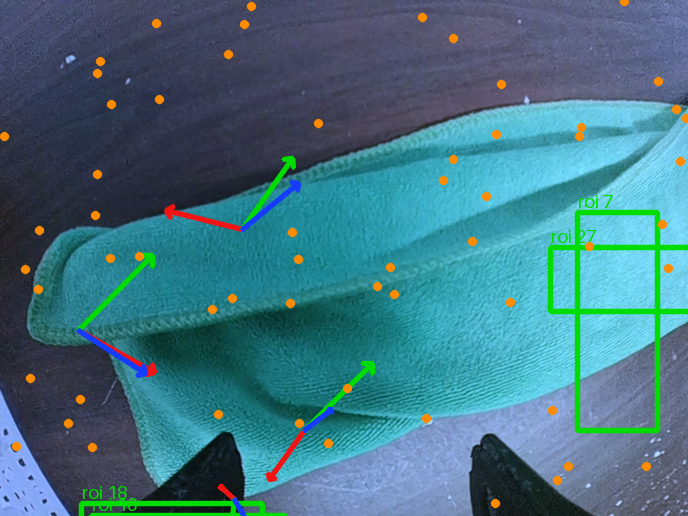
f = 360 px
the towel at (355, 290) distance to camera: 0.13 m
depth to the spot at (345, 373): 0.13 m
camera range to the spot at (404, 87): 0.15 m
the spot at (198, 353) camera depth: 0.13 m
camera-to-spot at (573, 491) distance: 0.15 m
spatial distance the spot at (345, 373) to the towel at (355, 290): 0.03 m
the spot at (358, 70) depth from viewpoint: 0.15 m
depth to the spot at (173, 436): 0.12 m
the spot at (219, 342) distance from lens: 0.13 m
